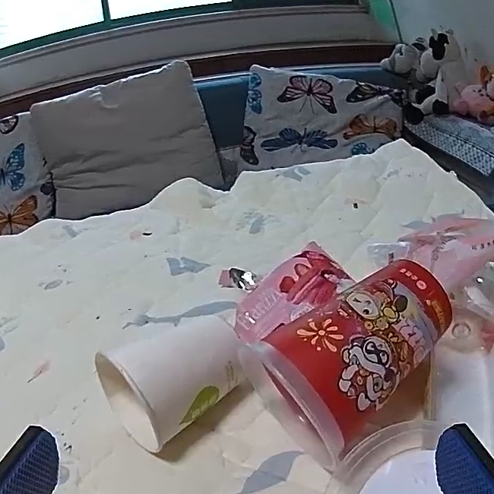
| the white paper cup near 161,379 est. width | 6 cm |
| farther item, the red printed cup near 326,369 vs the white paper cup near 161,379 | the white paper cup |
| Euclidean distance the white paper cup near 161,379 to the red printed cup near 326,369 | 10 cm |
